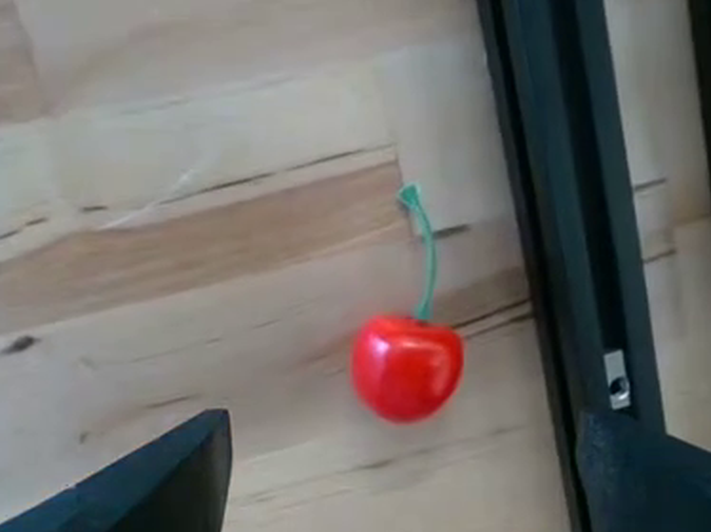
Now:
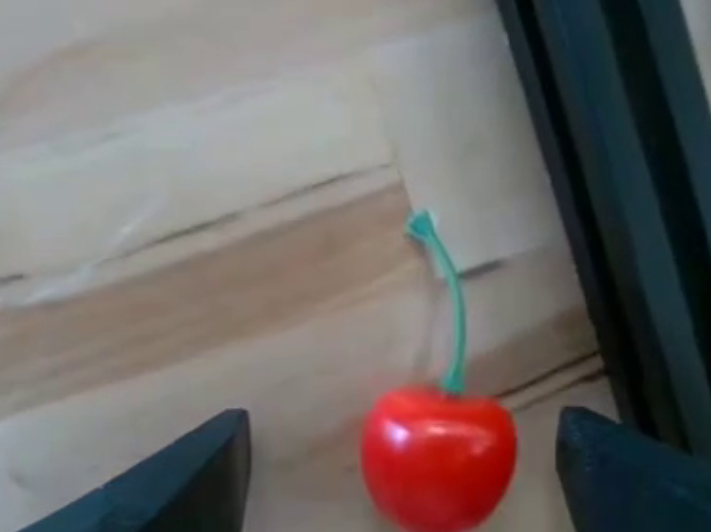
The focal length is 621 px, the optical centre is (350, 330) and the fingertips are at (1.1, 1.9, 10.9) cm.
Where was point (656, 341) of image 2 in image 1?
[568, 294]
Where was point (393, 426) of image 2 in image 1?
[377, 341]
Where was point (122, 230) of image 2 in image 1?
[180, 178]
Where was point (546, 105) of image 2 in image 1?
[510, 112]
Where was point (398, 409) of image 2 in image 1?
[381, 329]
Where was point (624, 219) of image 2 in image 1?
[556, 204]
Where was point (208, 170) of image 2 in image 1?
[249, 137]
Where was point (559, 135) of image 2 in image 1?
[517, 136]
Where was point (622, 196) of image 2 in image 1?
[556, 188]
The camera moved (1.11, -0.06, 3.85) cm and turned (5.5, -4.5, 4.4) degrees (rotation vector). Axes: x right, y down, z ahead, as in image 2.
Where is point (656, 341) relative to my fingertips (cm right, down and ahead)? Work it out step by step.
Match in image 1: (568, 294)
Lens distortion: small
Without the rotation = (568, 294) rotated by (-5.5, 4.5, -4.4) degrees = (623, 334)
Parallax in x = 623 − 656 = -33 px
Pixels from centre = 623 − 350 = 273 px
Depth = (focal length × move right − pixels from centre × move ahead) ÷ parallax = (621 × 1.11 − 273 × 3.85) ÷ (-33) = (689.31 − 1051.05) ÷ (-33) = -361.74 ÷ (-33) = 11.0 cm
Right of the camera = (x − centre x) × depth ÷ focal length = (656 − 350) × 11.0 ÷ 621 = 5.4 cm
Down from the camera = (y − centre y) × depth ÷ focal length = (341 − 330) × 11.0 ÷ 621 = 0.2 cm
Offset = (right, down, depth) − fingertips = (5.4, 0.2, 11.0) − (1.1, 1.9, 10.9) = (4.3, -1.7, 0.1) cm
Between the fingers? maybe
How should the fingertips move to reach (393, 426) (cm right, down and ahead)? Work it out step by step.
Match in image 1: (377, 341)
Lens distortion: small
Without the rotation = (377, 341) rotated by (-5.5, 4.5, -4.4) degrees = (430, 397)
Parallax in x = 430 − 393 = 37 px
Pixels from centre = 430 − 350 = 80 px
Depth = (focal length × move right − pixels from centre × move ahead) ÷ parallax = (621 × 1.11 − 80 × 3.85) ÷ 37 = (689.31 − 308) ÷ 37 = 381.31 ÷ 37 = 10.3 cm
Right of the camera = (x − centre x) × depth ÷ focal length = (393 − 350) × 10.3 ÷ 621 = 0.7 cm
Down from the camera = (y − centre y) × depth ÷ focal length = (426 − 330) × 10.3 ÷ 621 = 1.6 cm
Offset = (right, down, depth) − fingertips = (0.7, 1.6, 10.3) − (1.1, 1.9, 10.9) = (-0.4, -0.3, -0.6) cm
Between the fingers? yes
